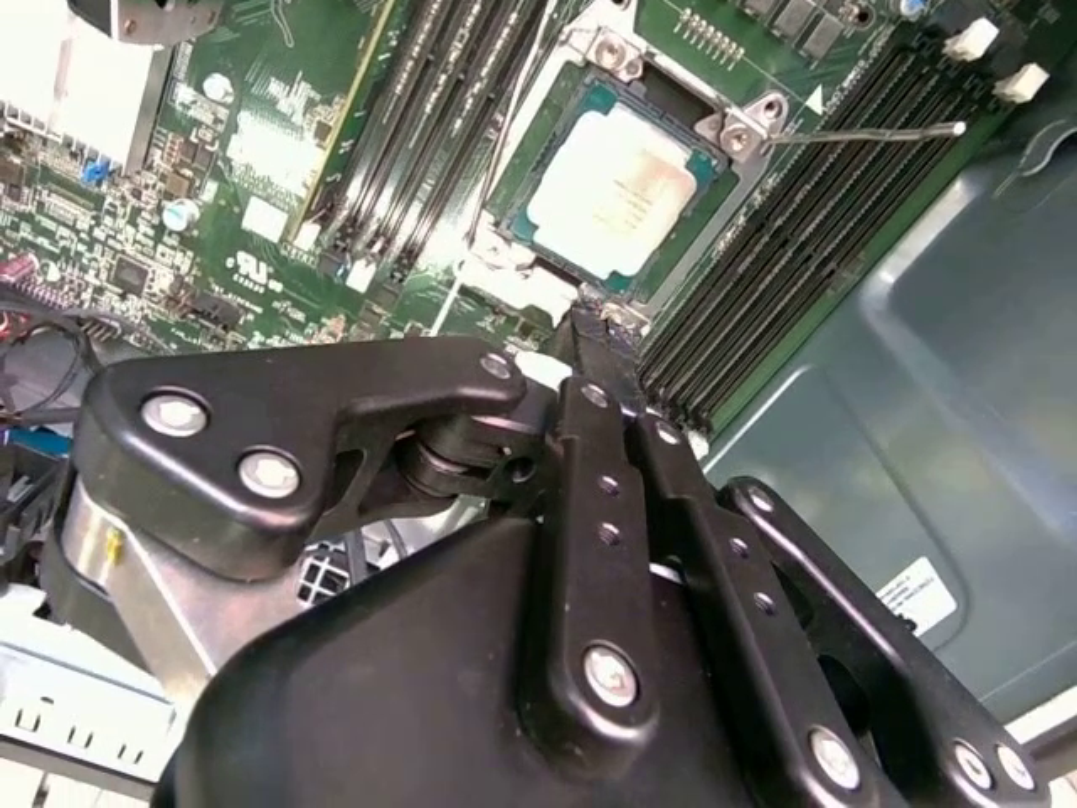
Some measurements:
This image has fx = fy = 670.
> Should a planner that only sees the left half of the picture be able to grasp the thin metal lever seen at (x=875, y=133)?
no
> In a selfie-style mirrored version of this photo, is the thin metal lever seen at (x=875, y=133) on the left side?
yes
